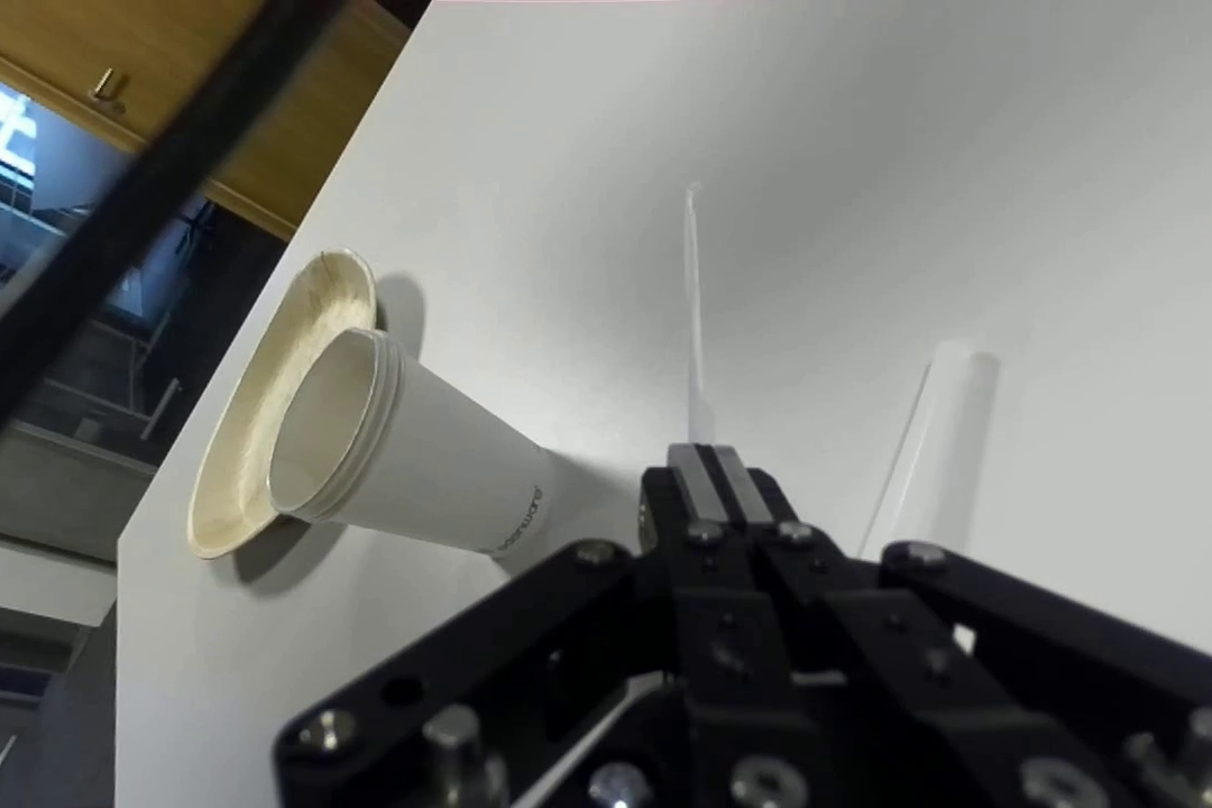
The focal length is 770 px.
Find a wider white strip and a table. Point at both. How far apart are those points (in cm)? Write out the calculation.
Wider white strip: pixel (940, 442), depth ~ 21.6 cm
Table: pixel (1114, 168), depth ~ 21.2 cm
Offset across the image ~ 8.8 cm
Depth offset = 21.6 - 21.2 = 0.4 cm
Distance = sqrt(offset across the image**2 + depth offset**2) = sqrt(8.8**2 + 0.4**2) = 8.8 cm
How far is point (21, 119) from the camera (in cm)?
346.4
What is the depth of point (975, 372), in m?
0.217
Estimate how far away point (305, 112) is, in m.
3.312
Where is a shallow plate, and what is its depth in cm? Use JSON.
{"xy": [233, 477], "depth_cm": 62.0}
